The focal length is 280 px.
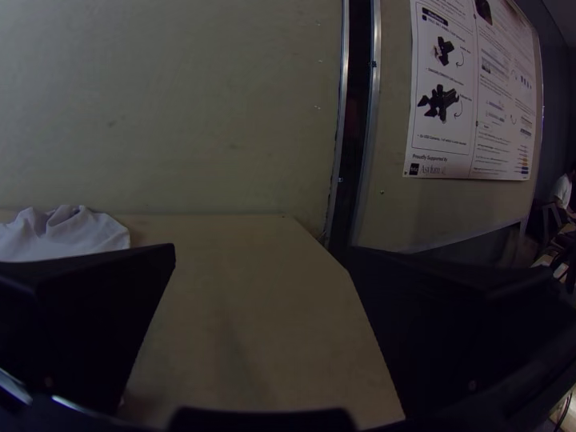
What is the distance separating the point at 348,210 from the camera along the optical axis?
68.0 cm

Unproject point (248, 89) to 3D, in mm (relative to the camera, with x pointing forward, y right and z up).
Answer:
(509, -77, 255)

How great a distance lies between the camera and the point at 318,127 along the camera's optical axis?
1.930 feet

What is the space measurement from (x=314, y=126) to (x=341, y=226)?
259 mm

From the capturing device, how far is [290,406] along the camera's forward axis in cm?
18.1

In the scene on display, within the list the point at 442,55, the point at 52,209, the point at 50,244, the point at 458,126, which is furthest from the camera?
the point at 458,126

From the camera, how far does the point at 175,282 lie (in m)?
0.319

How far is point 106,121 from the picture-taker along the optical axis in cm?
43.1

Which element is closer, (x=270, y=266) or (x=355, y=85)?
(x=270, y=266)

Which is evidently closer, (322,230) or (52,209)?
(52,209)

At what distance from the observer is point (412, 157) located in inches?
27.47

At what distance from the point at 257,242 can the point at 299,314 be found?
0.623ft

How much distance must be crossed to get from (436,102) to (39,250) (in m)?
0.974

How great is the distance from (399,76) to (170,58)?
55.0cm

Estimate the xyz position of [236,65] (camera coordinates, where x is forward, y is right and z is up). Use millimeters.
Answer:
(483, -100, 300)

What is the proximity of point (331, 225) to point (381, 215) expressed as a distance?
158mm

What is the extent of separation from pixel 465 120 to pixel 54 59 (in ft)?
3.739

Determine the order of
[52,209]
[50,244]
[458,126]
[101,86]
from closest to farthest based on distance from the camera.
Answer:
[50,244], [101,86], [52,209], [458,126]

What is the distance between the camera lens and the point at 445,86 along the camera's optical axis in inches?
25.78

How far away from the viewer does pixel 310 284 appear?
0.358 meters

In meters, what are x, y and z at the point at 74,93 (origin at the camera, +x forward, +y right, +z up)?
(0.384, -0.426, 0.235)

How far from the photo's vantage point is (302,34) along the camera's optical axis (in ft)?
1.651

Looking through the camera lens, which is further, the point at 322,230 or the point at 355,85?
the point at 322,230
